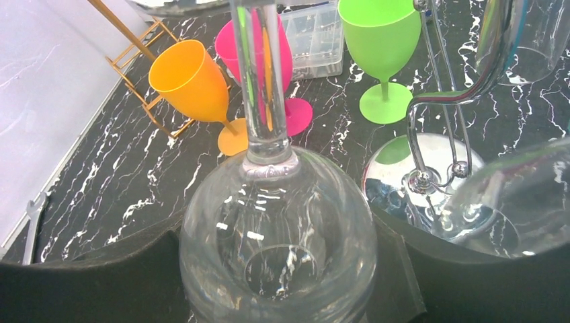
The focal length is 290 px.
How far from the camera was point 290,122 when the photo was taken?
0.462 m

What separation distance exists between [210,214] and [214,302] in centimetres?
2.9

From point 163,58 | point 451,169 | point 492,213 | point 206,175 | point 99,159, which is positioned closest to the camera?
point 492,213

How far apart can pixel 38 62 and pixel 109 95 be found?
0.147 metres

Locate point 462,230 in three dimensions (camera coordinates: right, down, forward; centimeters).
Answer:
(18.2, 6.8, 29.7)

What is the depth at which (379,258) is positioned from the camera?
0.100 m

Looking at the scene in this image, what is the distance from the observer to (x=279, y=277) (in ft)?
0.318

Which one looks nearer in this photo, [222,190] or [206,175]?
[222,190]

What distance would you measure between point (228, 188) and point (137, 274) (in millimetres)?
43

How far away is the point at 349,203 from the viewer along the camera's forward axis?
10.8cm

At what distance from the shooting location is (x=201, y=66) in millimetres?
335

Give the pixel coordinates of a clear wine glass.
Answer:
(277, 229)

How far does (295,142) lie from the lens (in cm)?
44.7

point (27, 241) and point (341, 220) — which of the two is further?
point (27, 241)

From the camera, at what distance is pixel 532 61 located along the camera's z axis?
0.374 meters

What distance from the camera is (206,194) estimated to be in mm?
110

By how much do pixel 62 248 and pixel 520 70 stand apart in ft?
2.492

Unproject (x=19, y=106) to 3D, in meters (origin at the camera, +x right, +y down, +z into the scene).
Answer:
(-0.571, -0.124, 0.620)
